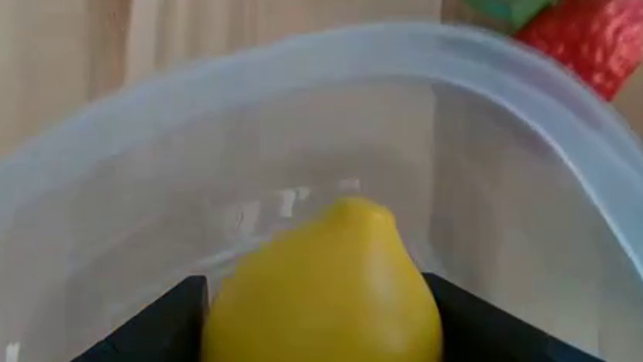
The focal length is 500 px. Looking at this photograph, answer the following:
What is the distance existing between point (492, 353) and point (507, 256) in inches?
2.42

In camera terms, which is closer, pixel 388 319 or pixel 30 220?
pixel 388 319

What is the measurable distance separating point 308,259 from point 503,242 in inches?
2.75

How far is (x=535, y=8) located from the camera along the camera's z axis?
119 mm

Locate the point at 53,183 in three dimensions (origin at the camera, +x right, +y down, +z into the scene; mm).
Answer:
(-76, 1, 135)

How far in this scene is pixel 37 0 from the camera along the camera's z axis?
0.462 ft

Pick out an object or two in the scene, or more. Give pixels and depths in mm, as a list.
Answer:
- yellow lemon (323,338): 75 mm
- tupperware (569,226): 132 mm

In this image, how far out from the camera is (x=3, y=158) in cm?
13.6

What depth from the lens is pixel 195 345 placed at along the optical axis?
84 millimetres

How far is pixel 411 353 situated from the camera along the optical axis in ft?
0.256

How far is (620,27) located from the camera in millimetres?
112

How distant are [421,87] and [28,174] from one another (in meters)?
0.112

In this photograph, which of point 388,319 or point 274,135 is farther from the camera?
point 274,135

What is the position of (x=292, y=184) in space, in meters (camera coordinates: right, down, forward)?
(-0.008, 0.001, 0.134)

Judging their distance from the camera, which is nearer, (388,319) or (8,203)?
(388,319)

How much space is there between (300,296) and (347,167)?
0.061 metres

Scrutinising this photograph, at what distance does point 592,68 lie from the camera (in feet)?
0.369

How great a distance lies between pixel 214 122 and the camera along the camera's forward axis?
13.6cm
